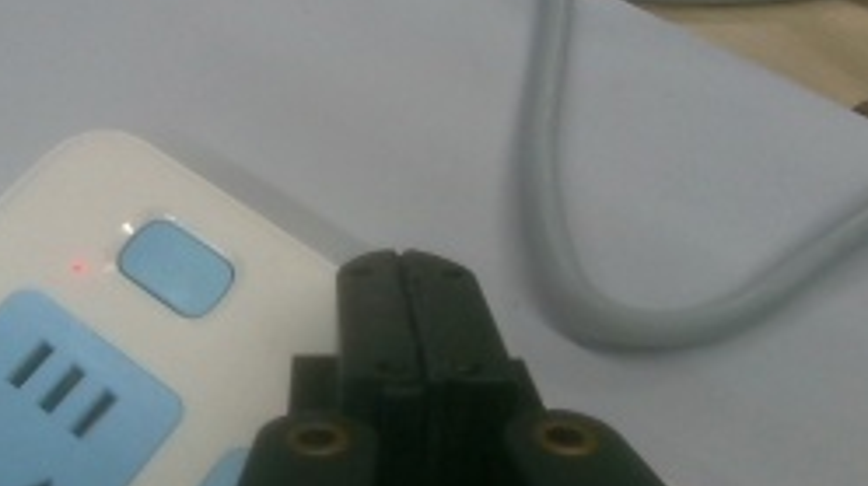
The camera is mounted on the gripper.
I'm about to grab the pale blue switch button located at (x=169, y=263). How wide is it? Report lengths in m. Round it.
0.01 meters
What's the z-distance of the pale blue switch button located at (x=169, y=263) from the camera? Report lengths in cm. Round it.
12 centimeters
